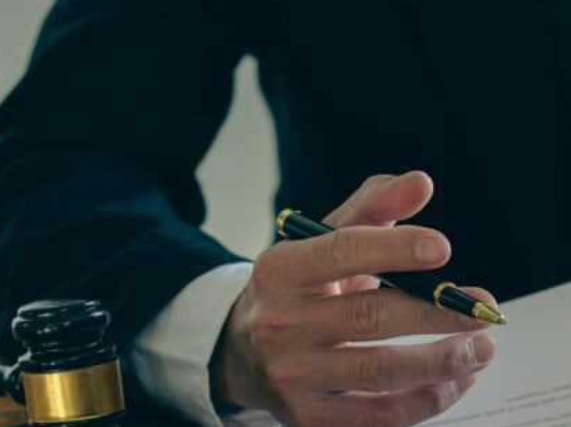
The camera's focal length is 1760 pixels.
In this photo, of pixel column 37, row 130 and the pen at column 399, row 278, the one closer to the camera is the pen at column 399, row 278.
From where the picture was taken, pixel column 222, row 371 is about 87 centimetres away.
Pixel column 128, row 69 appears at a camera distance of 105 centimetres.
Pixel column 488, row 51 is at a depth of 107 centimetres.
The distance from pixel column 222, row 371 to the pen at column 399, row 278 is 13 centimetres.
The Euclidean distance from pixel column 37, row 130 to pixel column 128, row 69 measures 8 centimetres.
